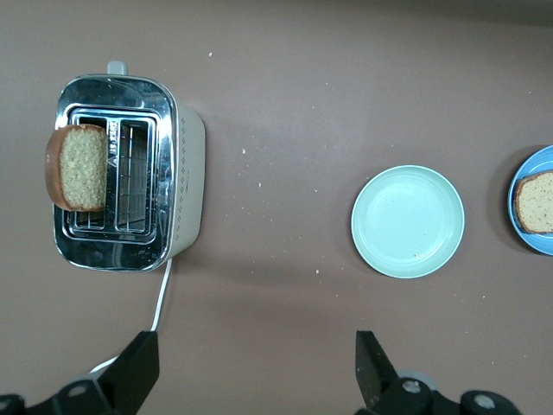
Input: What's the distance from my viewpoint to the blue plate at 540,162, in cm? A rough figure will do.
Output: I'd estimate 58 centimetres.
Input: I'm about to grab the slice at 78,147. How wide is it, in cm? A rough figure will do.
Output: 7 centimetres
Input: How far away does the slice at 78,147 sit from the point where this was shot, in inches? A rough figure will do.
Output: The slice at 78,147 sits about 15 inches away.
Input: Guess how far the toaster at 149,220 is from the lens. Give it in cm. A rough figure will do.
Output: Roughly 42 centimetres from the viewpoint.
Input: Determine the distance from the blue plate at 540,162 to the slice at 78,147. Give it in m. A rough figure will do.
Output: It's about 0.72 metres.
